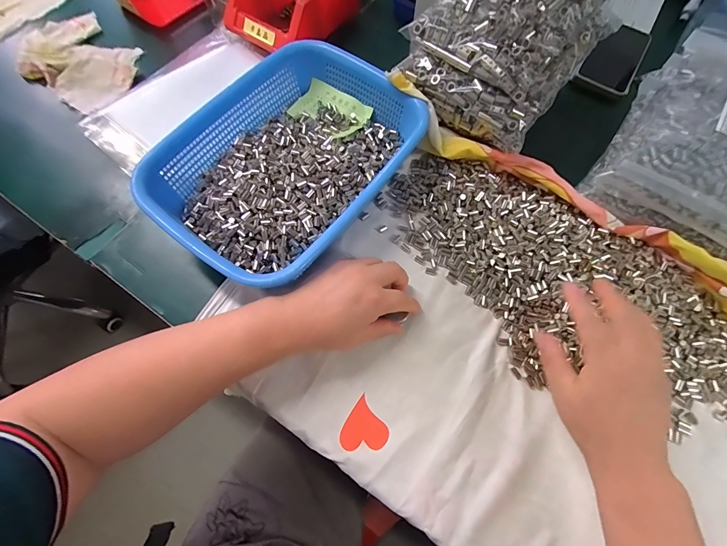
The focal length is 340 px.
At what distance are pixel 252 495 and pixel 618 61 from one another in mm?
854

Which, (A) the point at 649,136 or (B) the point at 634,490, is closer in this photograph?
(B) the point at 634,490

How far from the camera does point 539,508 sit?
0.297m

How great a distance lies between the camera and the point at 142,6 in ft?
1.604

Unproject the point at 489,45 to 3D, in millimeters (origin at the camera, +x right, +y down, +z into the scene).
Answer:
(122, -219, 327)

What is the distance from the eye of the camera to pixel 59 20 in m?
0.537

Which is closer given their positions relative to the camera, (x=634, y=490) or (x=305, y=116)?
(x=634, y=490)

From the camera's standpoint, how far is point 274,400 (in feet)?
1.078

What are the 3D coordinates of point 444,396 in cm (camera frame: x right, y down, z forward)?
(7.8, 11.9, 32.8)

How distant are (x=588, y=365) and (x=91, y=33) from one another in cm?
76.7

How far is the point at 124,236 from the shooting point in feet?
1.277

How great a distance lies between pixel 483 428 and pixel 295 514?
25.6 cm

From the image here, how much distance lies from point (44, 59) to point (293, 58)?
0.358 metres

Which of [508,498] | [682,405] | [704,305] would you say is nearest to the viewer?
[508,498]

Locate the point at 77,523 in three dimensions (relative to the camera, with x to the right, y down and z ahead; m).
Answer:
(-0.342, 0.299, 0.406)

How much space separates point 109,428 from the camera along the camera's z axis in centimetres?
24.6

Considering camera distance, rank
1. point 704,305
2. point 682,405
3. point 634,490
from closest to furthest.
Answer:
1. point 634,490
2. point 682,405
3. point 704,305

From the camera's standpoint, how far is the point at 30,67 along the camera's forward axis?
458 millimetres

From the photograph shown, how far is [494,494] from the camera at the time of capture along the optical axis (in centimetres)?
30.0

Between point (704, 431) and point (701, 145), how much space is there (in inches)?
10.63

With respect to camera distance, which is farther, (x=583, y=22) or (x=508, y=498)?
(x=583, y=22)

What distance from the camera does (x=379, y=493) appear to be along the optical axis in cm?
29.9

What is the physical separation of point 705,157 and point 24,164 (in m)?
0.778
